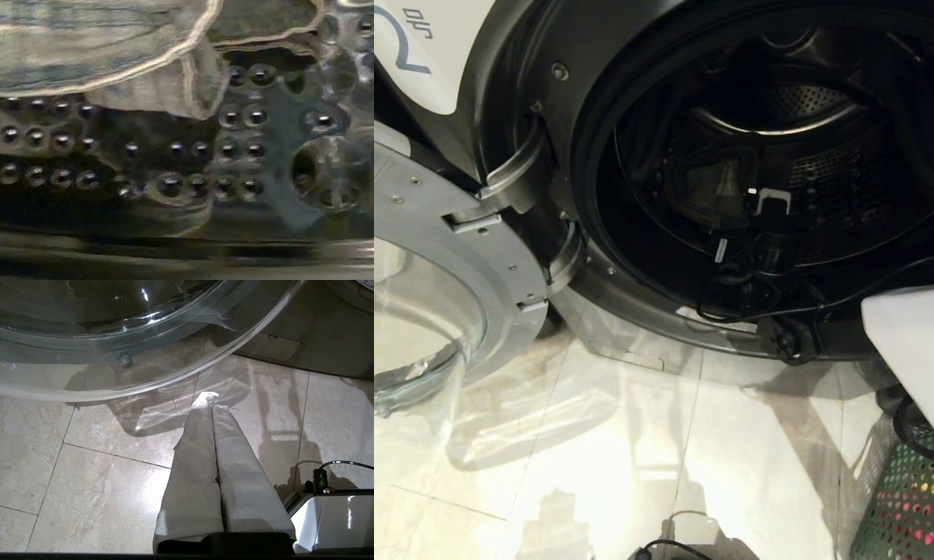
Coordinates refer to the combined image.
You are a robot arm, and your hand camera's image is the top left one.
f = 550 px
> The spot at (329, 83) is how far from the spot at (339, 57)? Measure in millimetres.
13 millimetres
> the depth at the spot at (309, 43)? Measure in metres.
0.246 metres
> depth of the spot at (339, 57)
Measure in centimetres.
24.2 centimetres
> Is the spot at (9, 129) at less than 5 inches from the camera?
no
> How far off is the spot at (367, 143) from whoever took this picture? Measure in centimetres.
22.7 centimetres
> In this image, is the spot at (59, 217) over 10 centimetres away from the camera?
yes
